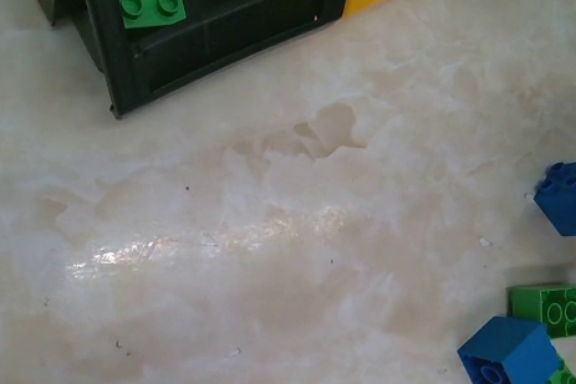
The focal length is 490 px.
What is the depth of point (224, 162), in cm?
24.2
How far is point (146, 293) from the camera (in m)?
0.227
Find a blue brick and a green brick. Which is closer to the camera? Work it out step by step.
Blue brick: at (509, 358), depth ≈ 27.1 cm
Green brick: at (570, 311), depth ≈ 30.8 cm
Depths: 27.1 < 30.8
Answer: blue brick
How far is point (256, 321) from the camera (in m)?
0.248
